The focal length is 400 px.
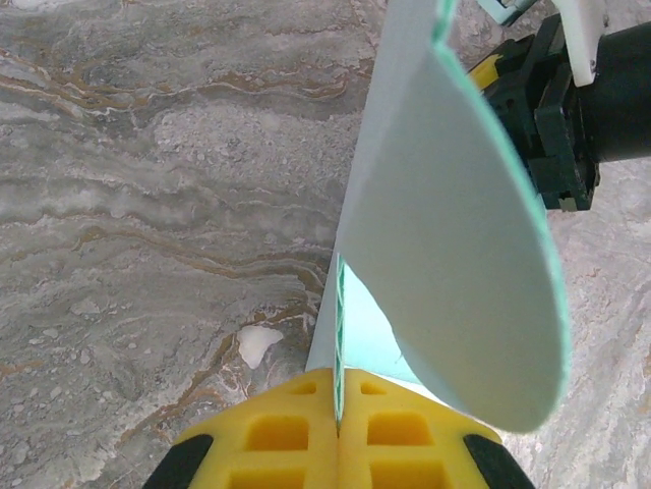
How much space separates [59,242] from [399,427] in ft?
0.574

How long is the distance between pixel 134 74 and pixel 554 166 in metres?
0.219

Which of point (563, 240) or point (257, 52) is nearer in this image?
point (257, 52)

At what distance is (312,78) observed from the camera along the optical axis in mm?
258

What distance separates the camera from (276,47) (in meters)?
0.257

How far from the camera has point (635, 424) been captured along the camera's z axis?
0.244 m

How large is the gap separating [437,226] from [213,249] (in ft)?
0.512

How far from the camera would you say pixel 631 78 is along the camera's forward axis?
159 mm

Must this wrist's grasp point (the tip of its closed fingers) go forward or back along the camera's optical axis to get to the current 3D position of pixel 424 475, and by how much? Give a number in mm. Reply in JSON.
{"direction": "back", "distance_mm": 35}

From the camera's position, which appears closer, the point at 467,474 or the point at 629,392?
the point at 467,474

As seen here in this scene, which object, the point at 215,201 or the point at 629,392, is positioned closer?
the point at 215,201

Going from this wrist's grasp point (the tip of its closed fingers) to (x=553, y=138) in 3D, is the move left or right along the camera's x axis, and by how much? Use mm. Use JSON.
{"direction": "right", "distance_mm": 90}

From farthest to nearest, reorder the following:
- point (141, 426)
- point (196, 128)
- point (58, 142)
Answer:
point (196, 128) → point (58, 142) → point (141, 426)

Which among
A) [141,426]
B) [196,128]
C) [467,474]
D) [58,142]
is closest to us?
[467,474]

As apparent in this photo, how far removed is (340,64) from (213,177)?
4.91 inches

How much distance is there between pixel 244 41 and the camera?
0.822ft

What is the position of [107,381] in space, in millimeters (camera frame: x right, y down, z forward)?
(-94, 57, 166)

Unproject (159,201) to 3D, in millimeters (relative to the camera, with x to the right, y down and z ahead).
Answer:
(-86, -22, 199)

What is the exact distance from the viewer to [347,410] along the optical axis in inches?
2.80

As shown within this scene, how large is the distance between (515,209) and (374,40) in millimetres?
276

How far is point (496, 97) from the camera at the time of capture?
178mm

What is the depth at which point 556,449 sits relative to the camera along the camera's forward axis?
8.70 inches

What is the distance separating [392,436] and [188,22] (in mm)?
260

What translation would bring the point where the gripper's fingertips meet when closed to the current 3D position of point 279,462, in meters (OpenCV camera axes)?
(-0.009, -0.004, -0.035)

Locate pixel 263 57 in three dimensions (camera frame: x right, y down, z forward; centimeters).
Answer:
(-4.2, -11.8, 25.1)

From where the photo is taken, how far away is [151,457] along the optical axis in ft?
0.529

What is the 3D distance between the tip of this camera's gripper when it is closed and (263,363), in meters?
0.103
